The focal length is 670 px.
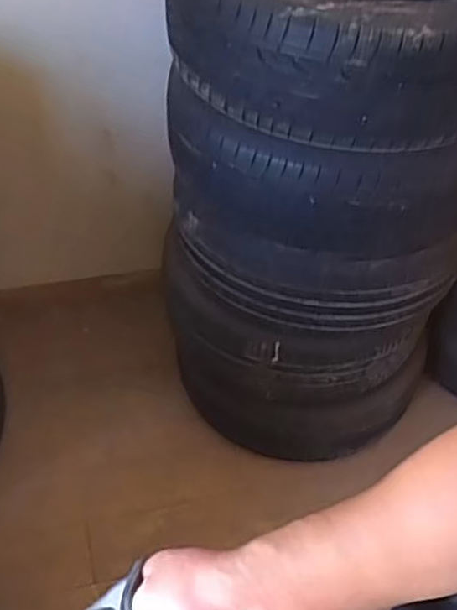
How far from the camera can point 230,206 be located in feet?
3.98

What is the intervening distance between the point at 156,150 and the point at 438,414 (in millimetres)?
985

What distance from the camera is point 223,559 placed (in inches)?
17.14

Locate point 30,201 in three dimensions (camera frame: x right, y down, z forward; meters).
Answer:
(-0.508, -0.262, 1.721)

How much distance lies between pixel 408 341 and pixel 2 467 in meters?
1.01

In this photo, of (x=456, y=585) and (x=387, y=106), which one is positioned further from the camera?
(x=387, y=106)

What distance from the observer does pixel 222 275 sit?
1.31m

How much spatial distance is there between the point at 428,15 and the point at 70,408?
129.3 cm

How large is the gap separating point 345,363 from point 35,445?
2.688 ft

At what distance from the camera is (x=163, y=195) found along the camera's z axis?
5.786 feet

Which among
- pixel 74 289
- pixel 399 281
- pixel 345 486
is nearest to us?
pixel 399 281

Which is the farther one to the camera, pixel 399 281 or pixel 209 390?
pixel 209 390

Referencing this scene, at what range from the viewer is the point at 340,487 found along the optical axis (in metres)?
1.59

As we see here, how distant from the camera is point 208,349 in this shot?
57.40 inches

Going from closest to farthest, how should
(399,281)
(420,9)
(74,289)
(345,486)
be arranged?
1. (420,9)
2. (399,281)
3. (345,486)
4. (74,289)

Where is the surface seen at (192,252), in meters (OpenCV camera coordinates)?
(-0.074, -0.106, 1.379)

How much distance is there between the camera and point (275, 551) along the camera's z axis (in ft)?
1.41

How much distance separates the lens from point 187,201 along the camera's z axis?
1.34 m

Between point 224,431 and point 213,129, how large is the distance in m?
0.76

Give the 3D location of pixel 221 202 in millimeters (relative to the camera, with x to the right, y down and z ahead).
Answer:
(-13, -182, 1218)

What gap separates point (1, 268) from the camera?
182.8cm

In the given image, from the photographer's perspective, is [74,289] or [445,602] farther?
[74,289]

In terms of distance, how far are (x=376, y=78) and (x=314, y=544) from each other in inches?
29.09
